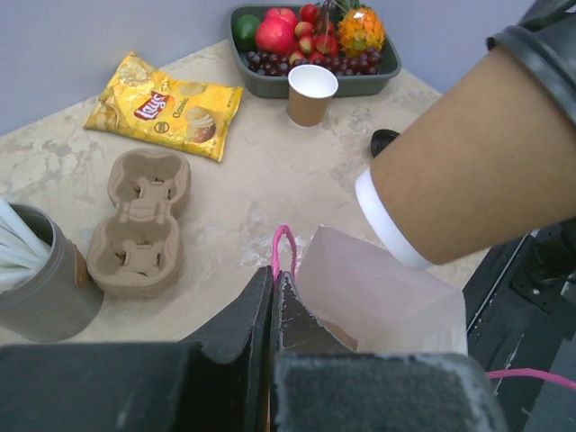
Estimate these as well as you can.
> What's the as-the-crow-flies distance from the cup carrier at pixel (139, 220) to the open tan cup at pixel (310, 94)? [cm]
35.5 cm
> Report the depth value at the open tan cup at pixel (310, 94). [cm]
61.2 cm
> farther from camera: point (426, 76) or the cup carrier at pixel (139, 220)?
Point (426, 76)
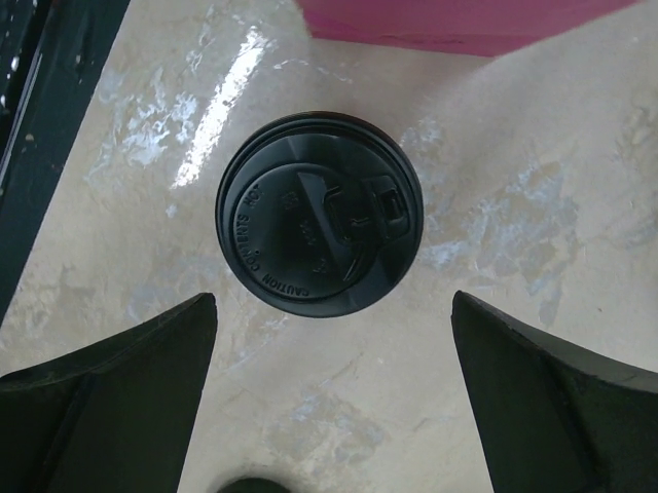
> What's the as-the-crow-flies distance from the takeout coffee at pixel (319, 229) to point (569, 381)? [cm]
10.9 cm
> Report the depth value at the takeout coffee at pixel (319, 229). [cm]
16.4 cm
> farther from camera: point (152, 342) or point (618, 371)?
Point (152, 342)
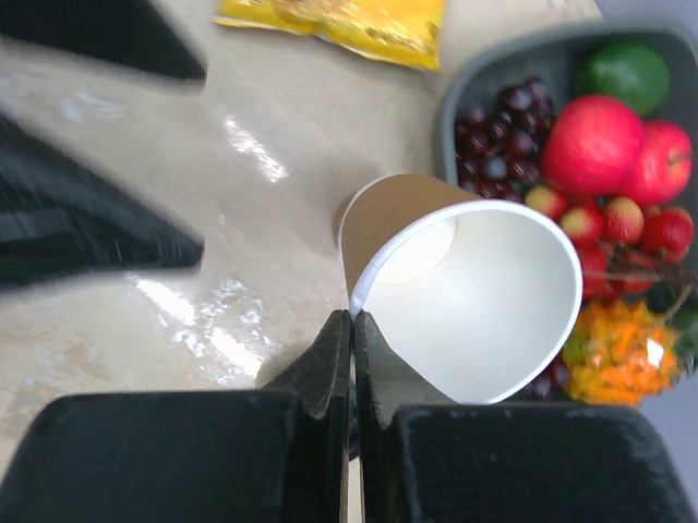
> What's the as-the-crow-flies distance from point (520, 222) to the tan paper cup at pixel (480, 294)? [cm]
4.8 cm
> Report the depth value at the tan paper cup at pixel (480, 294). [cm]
19.1 cm
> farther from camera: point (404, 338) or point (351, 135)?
Point (351, 135)
